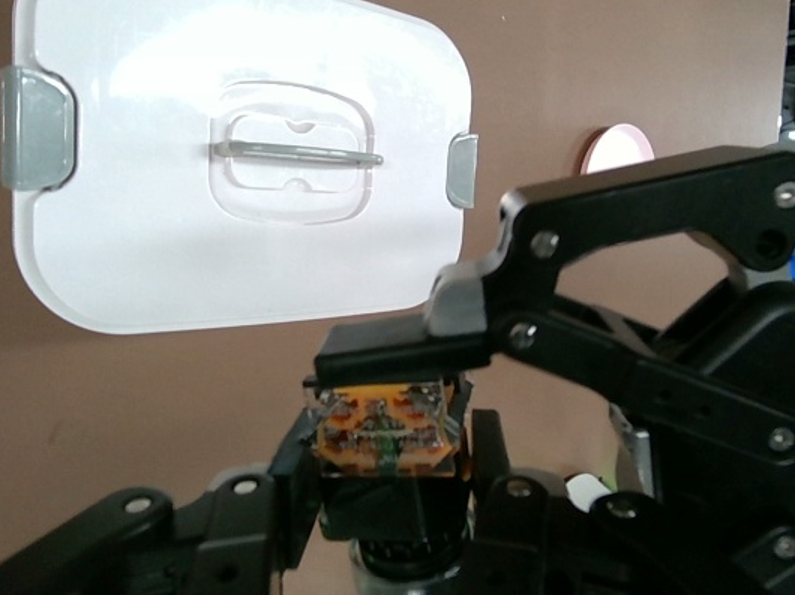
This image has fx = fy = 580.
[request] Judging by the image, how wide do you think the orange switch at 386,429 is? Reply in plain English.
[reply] Something like 1.9 cm.
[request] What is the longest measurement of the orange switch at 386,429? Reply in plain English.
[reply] Around 3.0 cm, longest side.
